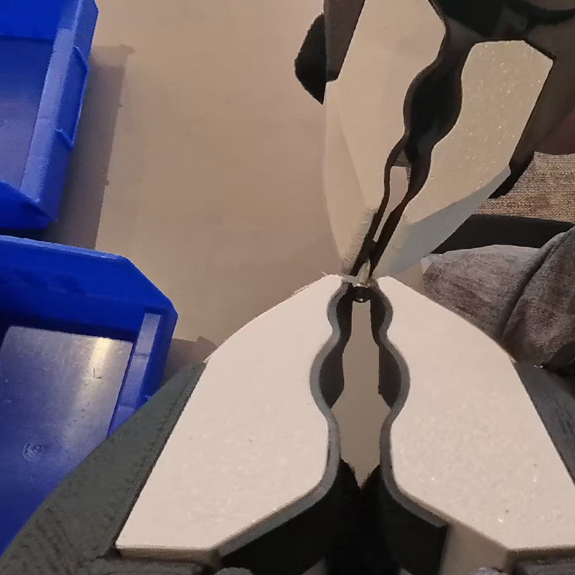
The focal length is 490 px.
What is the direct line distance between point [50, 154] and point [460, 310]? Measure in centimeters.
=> 37.6 cm
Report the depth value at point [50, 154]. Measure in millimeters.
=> 385 mm
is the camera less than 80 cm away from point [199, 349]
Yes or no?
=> yes
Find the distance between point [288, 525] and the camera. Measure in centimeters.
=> 6.5 cm
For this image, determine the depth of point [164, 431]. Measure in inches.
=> 3.3 in
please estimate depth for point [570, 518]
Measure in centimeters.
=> 5.9 cm
